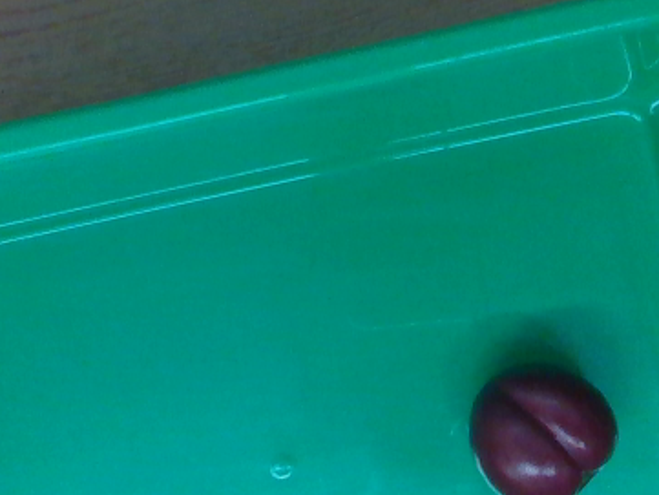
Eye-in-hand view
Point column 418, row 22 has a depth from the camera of 0.450 meters.
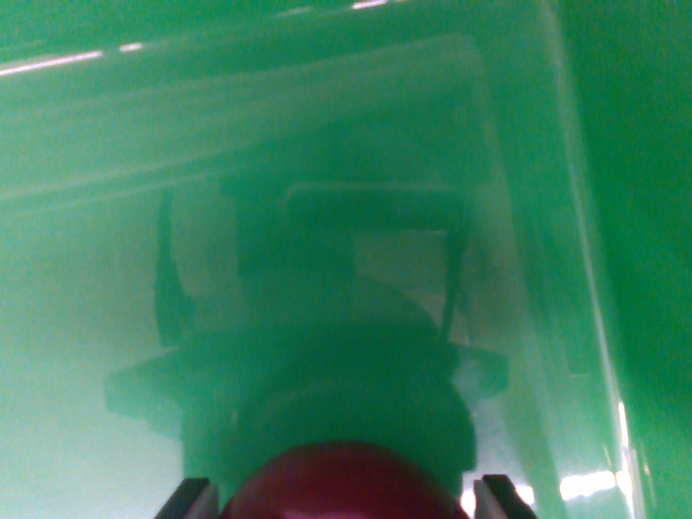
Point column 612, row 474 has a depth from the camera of 0.162 meters.
